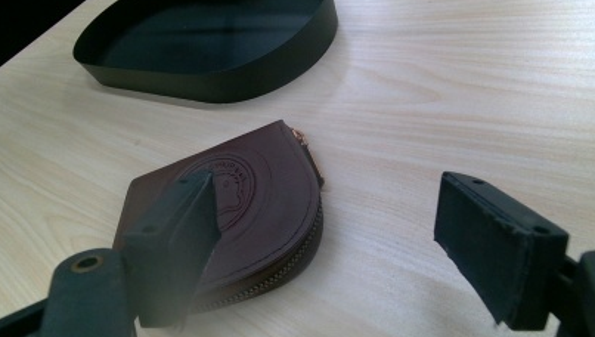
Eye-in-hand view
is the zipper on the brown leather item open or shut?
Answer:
the zipper looks shut.
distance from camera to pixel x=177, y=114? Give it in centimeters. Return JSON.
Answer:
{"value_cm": 26.0}
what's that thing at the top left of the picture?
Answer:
a dark tray with rounded ends
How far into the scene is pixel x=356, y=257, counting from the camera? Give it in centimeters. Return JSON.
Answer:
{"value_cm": 15.1}
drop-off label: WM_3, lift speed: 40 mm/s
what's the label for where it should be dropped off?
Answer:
the drop-off label is WM_3.
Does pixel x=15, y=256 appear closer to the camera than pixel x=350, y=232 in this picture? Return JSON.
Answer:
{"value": false}
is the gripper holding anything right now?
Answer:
no, the jaws are apart and nothing is gripped between them.
